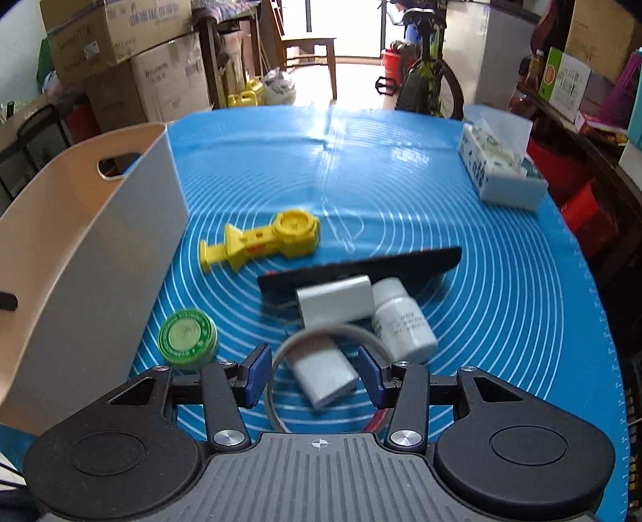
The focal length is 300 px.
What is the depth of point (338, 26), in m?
2.069
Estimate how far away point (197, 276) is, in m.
0.264
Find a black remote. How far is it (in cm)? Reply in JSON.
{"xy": [360, 267], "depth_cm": 21.2}
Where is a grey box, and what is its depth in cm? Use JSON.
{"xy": [334, 298], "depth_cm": 19.6}
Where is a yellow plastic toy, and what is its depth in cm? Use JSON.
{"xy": [265, 239], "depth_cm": 26.4}
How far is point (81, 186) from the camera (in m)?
0.277
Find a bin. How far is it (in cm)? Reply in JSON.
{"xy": [100, 257], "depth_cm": 15.5}
